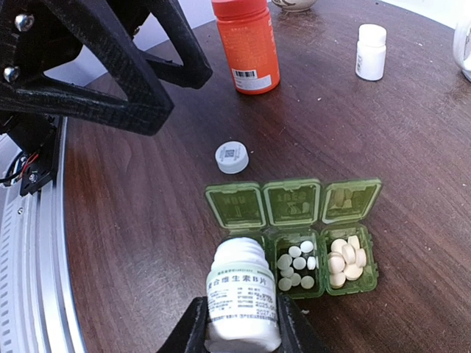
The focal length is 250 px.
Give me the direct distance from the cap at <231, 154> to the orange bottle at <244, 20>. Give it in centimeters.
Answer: 12.1 cm
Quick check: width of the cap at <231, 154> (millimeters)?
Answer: 25 mm
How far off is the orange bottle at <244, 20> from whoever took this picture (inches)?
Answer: 7.6 in
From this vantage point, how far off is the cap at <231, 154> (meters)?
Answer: 0.200 m
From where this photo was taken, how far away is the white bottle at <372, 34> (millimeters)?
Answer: 202 mm
